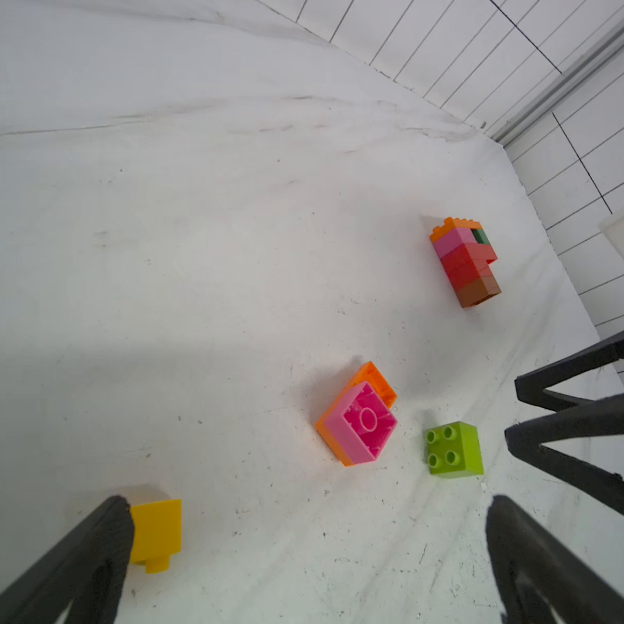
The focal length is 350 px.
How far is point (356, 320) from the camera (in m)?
0.28
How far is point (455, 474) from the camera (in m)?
0.25
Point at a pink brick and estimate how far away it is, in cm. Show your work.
Location: (360, 423)
Endpoints: (338, 443), (385, 406)
Apparent size = √((385 - 338)² + (443 - 406)²) = 60 px
Physical size ≈ 3.7 cm
Distance = focal length · physical size / apparent size = 350 · 3.7 / 60 = 21.6 cm
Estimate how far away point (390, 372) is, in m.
0.28
